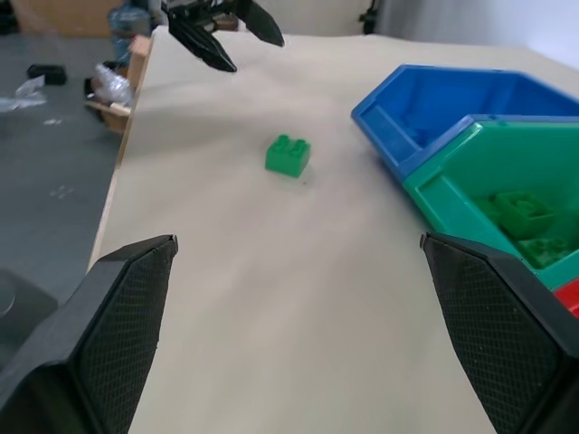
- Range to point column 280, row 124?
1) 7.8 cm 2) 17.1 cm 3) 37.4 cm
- 3
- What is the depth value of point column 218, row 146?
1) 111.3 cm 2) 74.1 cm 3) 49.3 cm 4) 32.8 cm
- 4
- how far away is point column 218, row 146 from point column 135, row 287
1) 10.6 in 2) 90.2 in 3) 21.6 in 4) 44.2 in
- 1
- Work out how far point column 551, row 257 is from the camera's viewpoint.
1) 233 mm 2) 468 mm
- 1
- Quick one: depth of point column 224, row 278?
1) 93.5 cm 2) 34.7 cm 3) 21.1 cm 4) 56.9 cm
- 3
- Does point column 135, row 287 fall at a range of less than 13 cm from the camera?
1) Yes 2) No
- 1
